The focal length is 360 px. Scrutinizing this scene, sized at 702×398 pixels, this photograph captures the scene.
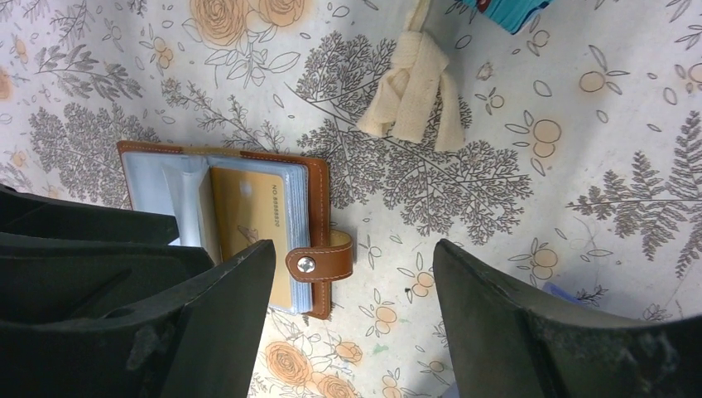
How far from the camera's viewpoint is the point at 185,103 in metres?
0.22

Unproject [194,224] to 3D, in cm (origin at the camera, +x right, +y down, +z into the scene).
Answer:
(-9.5, 1.3, 21.2)

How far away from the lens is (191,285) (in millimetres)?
95

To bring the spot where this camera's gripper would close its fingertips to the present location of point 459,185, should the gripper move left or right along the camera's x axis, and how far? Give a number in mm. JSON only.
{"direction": "right", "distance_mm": 52}

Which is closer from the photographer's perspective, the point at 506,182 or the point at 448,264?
the point at 448,264

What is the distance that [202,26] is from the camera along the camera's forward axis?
20.1 cm

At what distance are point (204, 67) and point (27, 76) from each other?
0.18 m

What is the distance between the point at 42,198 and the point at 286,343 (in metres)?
0.17

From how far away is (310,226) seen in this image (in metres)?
0.21

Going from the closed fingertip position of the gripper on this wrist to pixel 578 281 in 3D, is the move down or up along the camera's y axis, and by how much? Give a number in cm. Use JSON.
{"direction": "down", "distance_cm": 1.9}

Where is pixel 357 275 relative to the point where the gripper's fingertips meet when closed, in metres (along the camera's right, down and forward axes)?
(0.002, 0.025, 0.065)

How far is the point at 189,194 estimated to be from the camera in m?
0.21

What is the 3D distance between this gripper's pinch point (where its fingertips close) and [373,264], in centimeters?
6.2

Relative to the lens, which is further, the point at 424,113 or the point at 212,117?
the point at 212,117

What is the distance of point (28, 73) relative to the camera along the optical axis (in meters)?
0.27

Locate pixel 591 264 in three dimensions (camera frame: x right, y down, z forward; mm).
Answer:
(109, 28, 163)

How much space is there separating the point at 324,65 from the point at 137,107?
0.14 metres

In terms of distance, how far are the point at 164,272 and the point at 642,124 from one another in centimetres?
20.9

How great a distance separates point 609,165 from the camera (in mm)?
148

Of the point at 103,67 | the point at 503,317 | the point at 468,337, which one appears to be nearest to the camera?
the point at 503,317

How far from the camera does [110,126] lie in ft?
0.84

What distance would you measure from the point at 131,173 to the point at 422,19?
0.21m

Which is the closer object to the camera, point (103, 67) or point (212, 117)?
point (212, 117)

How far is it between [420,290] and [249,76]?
0.15m

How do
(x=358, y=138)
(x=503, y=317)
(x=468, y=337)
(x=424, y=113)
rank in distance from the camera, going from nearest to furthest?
(x=503, y=317), (x=468, y=337), (x=424, y=113), (x=358, y=138)

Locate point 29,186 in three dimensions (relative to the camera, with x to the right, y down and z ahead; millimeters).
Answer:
(-296, -15, 323)

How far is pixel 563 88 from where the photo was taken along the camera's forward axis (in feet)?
0.48
